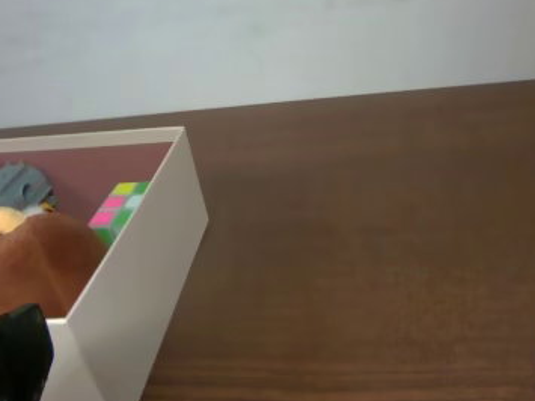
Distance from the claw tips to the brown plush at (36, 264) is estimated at 8.8 inches.
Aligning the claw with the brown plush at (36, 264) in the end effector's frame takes 5.5 inches left and 3.9 inches down.
